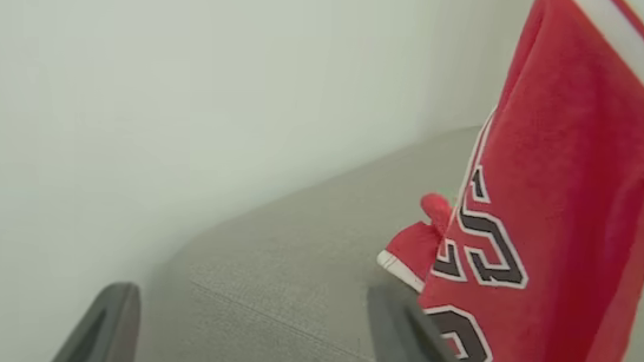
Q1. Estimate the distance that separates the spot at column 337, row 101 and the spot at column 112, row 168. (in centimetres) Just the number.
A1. 43.4

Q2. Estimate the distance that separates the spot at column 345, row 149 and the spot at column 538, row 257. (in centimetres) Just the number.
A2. 74.5

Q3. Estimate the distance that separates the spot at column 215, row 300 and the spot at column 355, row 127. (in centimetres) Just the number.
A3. 54.9

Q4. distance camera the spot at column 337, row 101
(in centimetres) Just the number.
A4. 94.3

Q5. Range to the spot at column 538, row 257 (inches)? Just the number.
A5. 10.9

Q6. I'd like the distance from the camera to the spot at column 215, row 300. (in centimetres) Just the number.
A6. 54.6

